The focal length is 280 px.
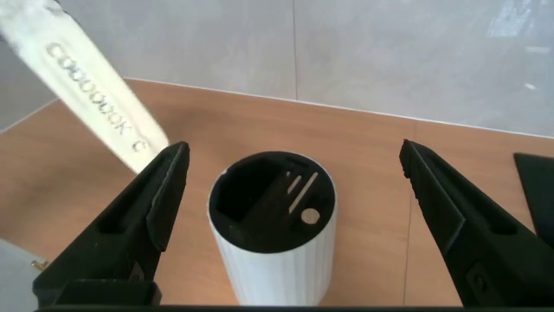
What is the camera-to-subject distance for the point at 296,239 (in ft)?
0.912

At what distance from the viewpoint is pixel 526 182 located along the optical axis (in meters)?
0.536

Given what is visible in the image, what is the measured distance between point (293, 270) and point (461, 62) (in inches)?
20.86

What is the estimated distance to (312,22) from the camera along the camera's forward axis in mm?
619

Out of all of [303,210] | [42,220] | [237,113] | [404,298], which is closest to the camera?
[303,210]

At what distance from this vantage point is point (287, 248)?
0.276 m

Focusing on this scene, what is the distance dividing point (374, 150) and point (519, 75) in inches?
11.68

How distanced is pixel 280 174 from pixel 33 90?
92.1cm

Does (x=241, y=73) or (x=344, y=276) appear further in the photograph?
(x=241, y=73)

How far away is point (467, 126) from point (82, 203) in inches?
34.16

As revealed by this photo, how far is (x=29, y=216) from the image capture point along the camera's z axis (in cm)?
59.9

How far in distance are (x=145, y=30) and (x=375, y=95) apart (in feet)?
2.213

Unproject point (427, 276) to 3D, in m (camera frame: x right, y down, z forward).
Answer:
(0.232, 0.186, 0.431)

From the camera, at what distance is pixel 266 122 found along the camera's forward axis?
0.750 m

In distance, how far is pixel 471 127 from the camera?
24.87 inches

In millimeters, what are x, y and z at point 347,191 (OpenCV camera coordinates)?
(144, 72, 567)

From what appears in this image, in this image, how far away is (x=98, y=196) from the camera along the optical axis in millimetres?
624

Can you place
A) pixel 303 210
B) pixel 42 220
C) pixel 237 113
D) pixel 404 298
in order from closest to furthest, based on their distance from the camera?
pixel 303 210
pixel 404 298
pixel 42 220
pixel 237 113

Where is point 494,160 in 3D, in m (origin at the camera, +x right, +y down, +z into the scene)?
(0.456, 0.010, 0.583)

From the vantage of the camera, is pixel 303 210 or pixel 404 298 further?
pixel 404 298

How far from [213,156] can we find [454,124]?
567 mm

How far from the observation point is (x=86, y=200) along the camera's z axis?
0.616 metres

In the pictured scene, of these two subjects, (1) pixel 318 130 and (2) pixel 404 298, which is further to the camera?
(1) pixel 318 130
